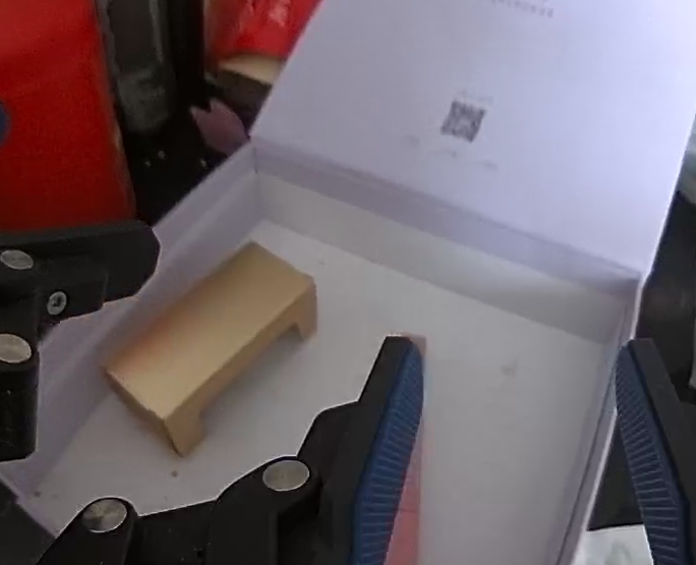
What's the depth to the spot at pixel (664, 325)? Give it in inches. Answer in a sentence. The spot at pixel (664, 325) sits 12.6 inches from the camera.
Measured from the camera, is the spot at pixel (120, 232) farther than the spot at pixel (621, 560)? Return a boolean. False
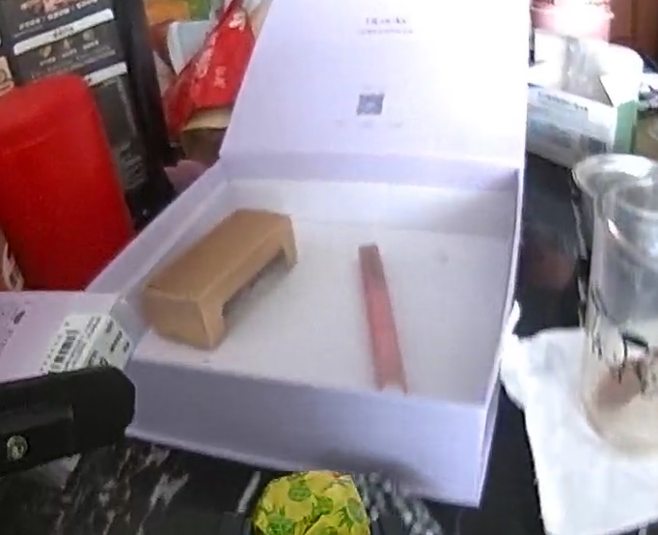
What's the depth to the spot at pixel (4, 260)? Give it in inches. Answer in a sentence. The spot at pixel (4, 260) sits 13.7 inches from the camera.
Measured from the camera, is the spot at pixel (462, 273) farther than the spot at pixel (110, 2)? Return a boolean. False
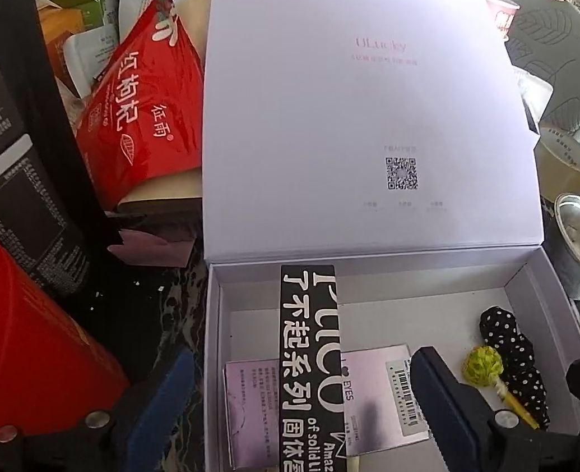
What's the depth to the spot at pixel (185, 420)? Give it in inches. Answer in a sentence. The spot at pixel (185, 420) sits 7.1 inches from the camera.
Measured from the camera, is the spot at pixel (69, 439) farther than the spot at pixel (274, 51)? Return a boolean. False
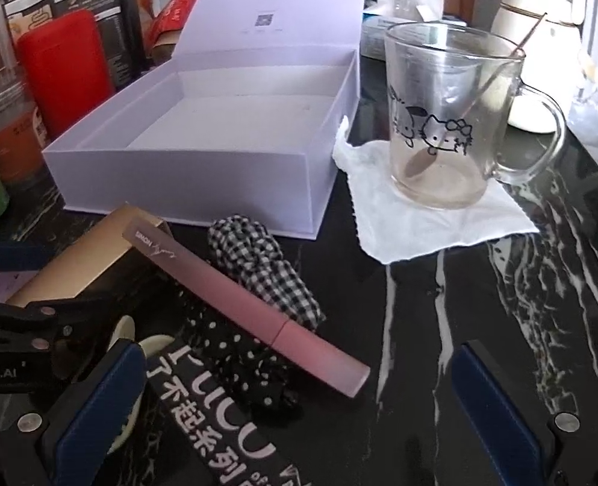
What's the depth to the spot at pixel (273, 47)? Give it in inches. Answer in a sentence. The spot at pixel (273, 47) sits 14.0 inches from the camera.
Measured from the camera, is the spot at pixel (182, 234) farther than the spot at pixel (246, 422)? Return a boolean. True
